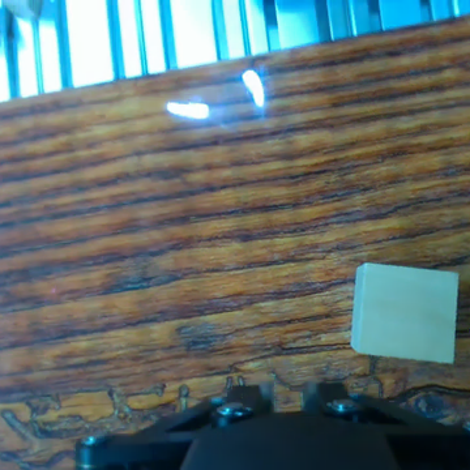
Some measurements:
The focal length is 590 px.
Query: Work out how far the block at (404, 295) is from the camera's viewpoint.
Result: 37.8 cm
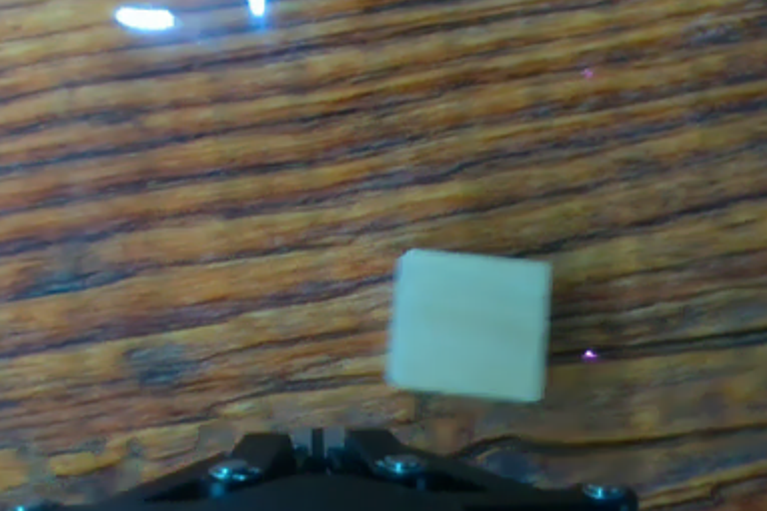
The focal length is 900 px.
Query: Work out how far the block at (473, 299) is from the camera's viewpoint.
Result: 38.4 cm
